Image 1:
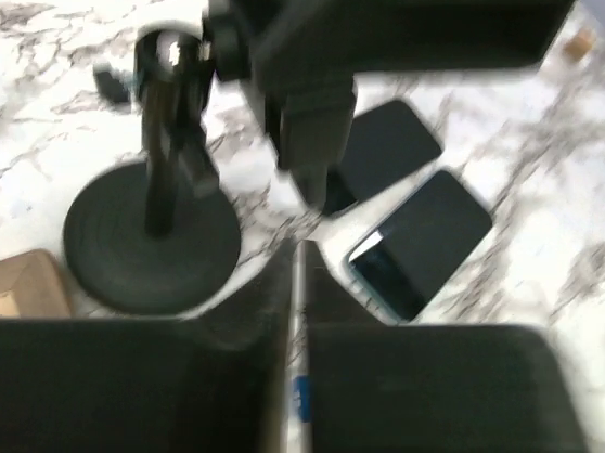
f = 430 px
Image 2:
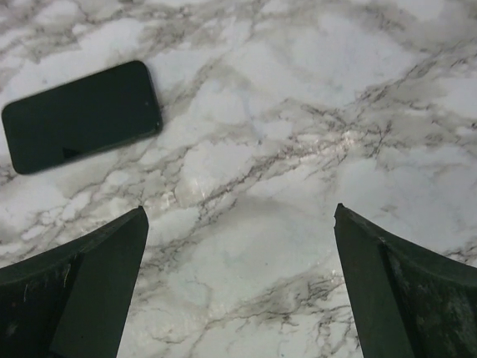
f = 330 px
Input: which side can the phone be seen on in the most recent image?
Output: left
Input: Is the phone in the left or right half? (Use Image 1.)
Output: right
